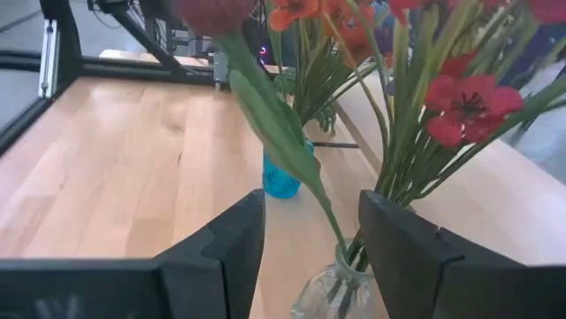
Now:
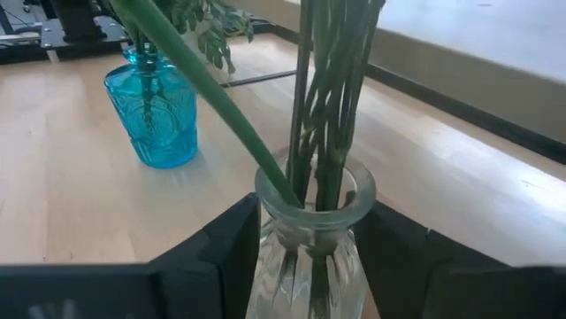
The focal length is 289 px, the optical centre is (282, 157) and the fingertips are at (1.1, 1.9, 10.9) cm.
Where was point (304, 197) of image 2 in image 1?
[352, 260]
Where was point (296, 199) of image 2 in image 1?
[348, 260]
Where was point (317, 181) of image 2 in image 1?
[361, 256]
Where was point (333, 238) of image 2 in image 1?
[359, 282]
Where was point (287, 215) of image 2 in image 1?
[342, 266]
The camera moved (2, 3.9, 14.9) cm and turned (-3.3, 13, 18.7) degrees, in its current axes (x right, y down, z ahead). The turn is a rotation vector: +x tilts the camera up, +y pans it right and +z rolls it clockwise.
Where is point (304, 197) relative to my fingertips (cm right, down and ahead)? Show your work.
In image 1: (352, 260)
Lens distortion: small, but the parallax is too slight for a reliable depth
Depth by eye: about 10.1 cm
Right of the camera = (x - centre x) * depth / focal length = (304 - 282) * 10.1 / 289 = 0.8 cm
Down from the camera = (y - centre y) * depth / focal length = (197 - 157) * 10.1 / 289 = 1.4 cm
Offset = (right, down, depth) - fingertips = (0.8, 1.4, 10.1) - (1.1, 1.9, 10.9) = (-0.3, -0.5, -0.8) cm
Would the fingertips close on that exact spot? yes
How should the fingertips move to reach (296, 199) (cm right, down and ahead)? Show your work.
In image 1: (348, 260)
Lens distortion: small, but the parallax is too slight for a reliable depth
Depth by eye: about 9.3 cm
Right of the camera = (x - centre x) * depth / focal length = (296 - 282) * 9.3 / 289 = 0.5 cm
Down from the camera = (y - centre y) * depth / focal length = (199 - 157) * 9.3 / 289 = 1.4 cm
Offset = (right, down, depth) - fingertips = (0.5, 1.4, 9.3) - (1.1, 1.9, 10.9) = (-0.6, -0.5, -1.6) cm
Would the fingertips close on that exact spot? maybe
